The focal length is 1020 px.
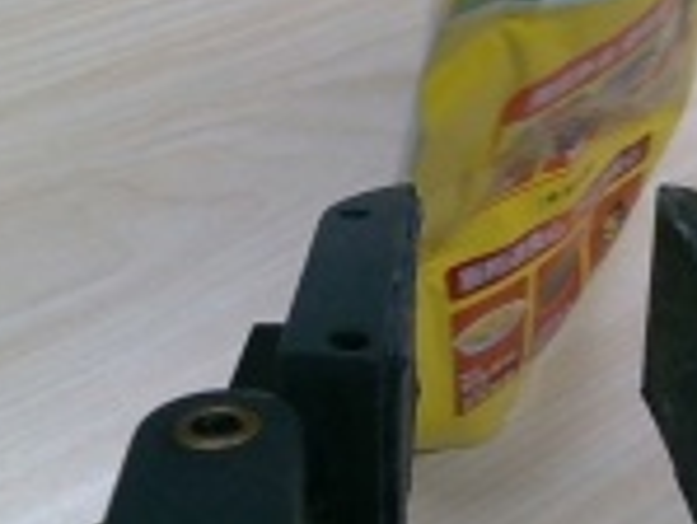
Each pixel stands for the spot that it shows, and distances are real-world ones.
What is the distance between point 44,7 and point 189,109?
5.4 centimetres

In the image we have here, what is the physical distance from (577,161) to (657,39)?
0.026m

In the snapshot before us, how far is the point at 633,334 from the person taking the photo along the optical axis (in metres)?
0.214

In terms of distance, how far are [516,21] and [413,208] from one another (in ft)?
0.081

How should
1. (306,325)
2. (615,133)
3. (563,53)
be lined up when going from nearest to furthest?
1. (306,325)
2. (563,53)
3. (615,133)

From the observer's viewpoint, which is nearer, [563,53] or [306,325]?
[306,325]

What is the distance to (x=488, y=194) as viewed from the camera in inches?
5.85

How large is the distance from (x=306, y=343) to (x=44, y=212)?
164mm

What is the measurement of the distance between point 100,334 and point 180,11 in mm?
102

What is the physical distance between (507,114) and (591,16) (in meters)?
0.016

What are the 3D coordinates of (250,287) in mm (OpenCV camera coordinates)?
(-20, 6, 220)

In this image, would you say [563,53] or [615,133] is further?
[615,133]

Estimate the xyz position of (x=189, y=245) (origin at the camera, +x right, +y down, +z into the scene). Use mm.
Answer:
(-34, -4, 226)

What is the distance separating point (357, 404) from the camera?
0.080 meters

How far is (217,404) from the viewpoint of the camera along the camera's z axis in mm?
77

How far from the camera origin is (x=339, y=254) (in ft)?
0.316

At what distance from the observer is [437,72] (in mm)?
116

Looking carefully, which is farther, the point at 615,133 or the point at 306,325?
the point at 615,133

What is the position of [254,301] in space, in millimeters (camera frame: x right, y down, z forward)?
(-19, 8, 217)

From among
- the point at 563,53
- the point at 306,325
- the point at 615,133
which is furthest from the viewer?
the point at 615,133

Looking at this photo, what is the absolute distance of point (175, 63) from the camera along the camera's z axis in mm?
262

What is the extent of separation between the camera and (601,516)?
188 millimetres

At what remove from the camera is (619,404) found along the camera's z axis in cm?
20.3
